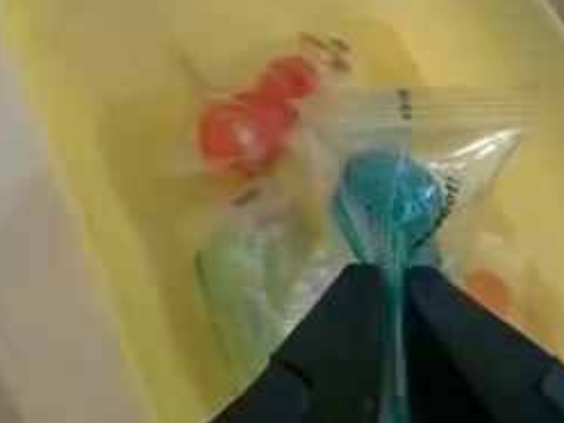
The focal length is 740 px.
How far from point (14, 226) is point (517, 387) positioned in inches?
7.39

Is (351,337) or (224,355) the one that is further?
(224,355)

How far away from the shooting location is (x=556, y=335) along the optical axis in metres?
0.21

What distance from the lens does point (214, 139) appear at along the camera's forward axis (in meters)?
0.23

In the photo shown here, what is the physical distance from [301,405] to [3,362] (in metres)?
0.17

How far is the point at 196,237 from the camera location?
0.729 feet

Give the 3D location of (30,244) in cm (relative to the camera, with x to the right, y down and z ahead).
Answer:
(-7.4, 1.0, 22.5)

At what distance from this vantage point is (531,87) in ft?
0.66

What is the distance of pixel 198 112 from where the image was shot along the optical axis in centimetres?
23.8

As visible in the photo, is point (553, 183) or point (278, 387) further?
point (553, 183)

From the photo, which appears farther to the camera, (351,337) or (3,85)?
(3,85)

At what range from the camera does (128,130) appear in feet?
0.77

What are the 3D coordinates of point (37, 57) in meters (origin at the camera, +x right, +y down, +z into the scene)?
(-0.061, -0.039, 0.191)

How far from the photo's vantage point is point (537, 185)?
21.6 centimetres

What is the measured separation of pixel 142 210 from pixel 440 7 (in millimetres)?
111

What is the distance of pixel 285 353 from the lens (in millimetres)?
78

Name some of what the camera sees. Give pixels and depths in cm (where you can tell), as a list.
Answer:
- teal candy (392, 198)
- red sweet (260, 119): 22.6 cm
- yellow tub (103, 198): 22.6 cm

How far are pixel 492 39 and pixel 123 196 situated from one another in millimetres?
119
